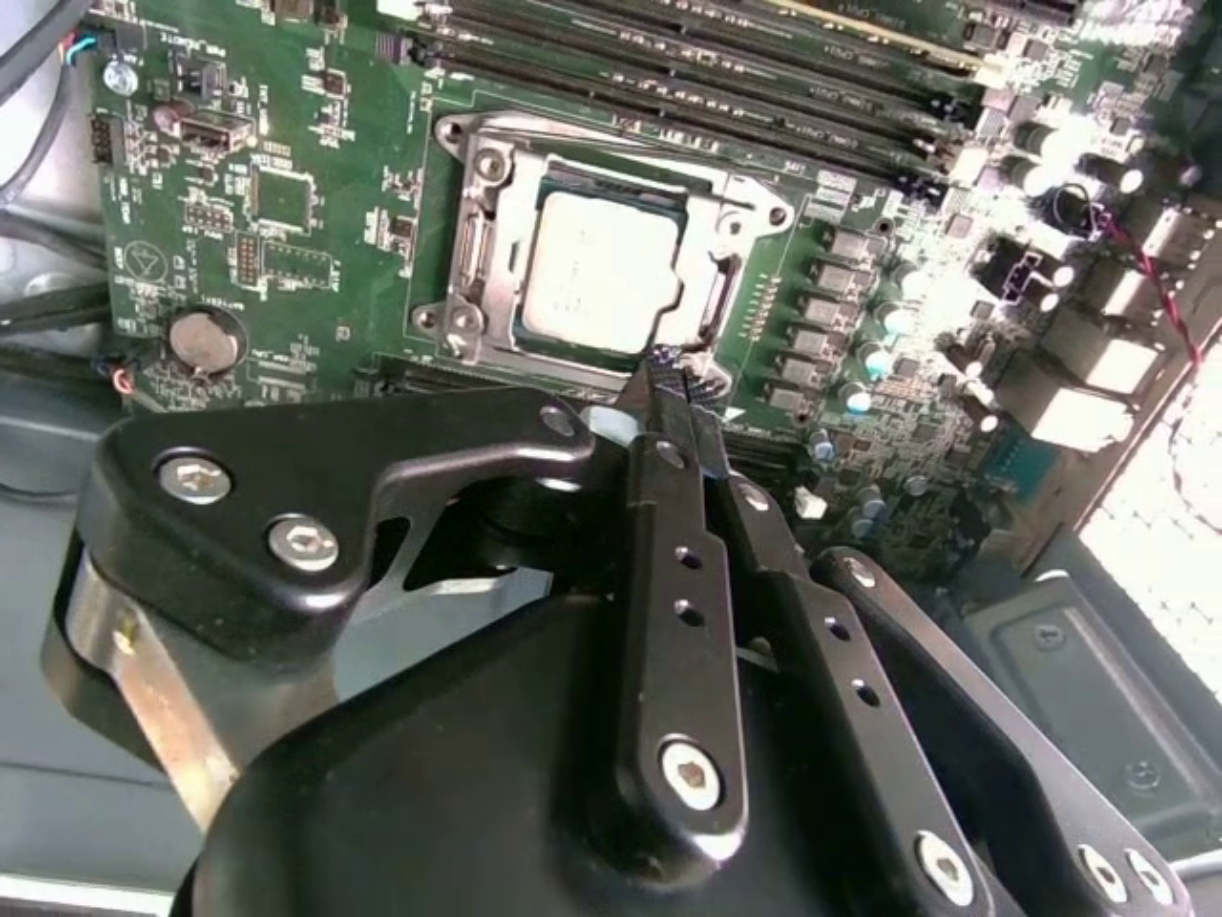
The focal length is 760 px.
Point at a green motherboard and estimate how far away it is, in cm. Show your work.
Location: (833, 209)
Edge pixels: (113, 287), (1138, 287)
Size in the image = 1138 - 113 = 1025 px
True size ~ 30.4 cm
Distance = focal length * true size / size in the image = 760 * 30.4 / 1025 = 22.5 cm
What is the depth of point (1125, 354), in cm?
21.2
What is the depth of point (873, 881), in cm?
6.3
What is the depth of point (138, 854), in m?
0.141
